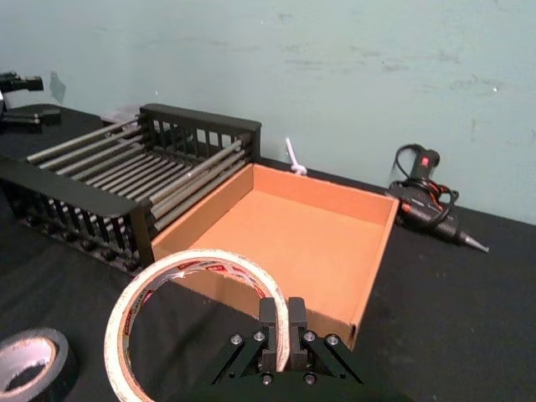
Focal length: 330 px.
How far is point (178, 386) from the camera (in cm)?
23.8
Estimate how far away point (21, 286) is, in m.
0.32
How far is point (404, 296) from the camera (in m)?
0.31
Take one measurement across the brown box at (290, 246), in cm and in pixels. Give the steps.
Actual size ≈ 20.1 cm
Endpoints: (186, 213), (376, 274)
Size in the image = √((376 − 186)² + (274 − 213)²) = 200 px
